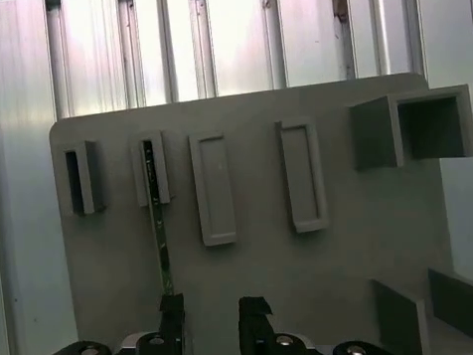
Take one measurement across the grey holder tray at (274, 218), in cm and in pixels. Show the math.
True span ≈ 20.6 cm
Opposite edges: (69, 268), (445, 219)
Span in pixels = sqrt((445 - 69)^2 + (268 - 219)^2) = 379 px
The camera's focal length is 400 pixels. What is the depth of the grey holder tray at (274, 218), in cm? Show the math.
Distance = focal length * true span / span in pixels = 400 * 20.6 / 379 = 21.7 cm
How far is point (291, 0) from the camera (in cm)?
21.9
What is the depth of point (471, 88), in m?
0.222
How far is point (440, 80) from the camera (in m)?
0.222
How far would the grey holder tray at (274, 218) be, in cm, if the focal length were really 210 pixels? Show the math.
Distance = focal length * true span / span in pixels = 210 * 20.6 / 379 = 11.4 cm
